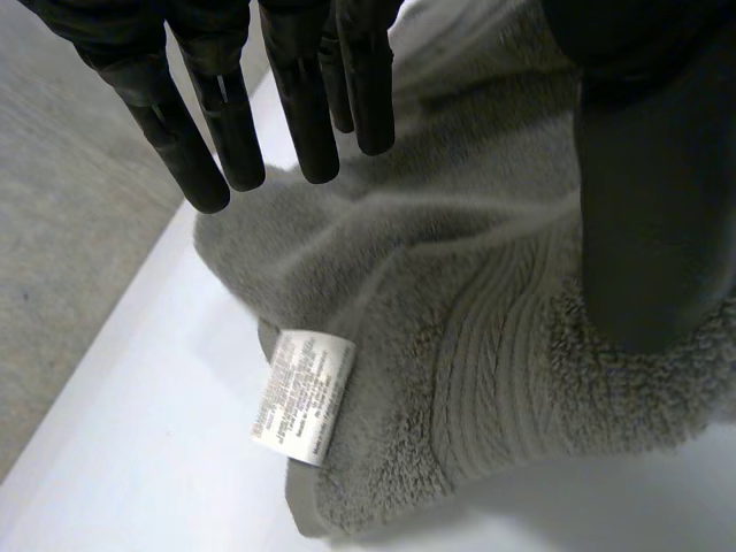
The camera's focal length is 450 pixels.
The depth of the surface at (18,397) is 23 in.
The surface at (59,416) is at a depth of 22 in.
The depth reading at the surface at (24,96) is 23 in.
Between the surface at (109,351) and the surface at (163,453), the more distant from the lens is the surface at (109,351).
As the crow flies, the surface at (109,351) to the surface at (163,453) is 11 in.
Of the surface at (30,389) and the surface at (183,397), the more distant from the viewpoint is the surface at (30,389).
